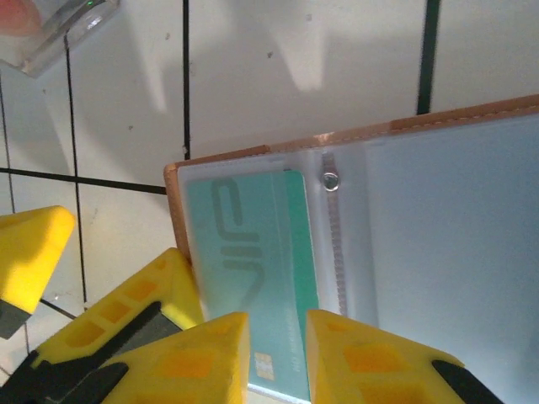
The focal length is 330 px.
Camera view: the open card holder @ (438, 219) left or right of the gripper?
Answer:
right
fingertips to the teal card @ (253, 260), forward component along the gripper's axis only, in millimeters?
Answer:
about 36 millimeters
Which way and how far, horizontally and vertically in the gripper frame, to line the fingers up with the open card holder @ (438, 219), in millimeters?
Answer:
right: 48 millimeters, up: 25 millimeters
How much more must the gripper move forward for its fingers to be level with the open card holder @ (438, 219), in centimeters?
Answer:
about 1.8 centimeters
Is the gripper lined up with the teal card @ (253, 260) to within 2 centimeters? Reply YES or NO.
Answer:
YES
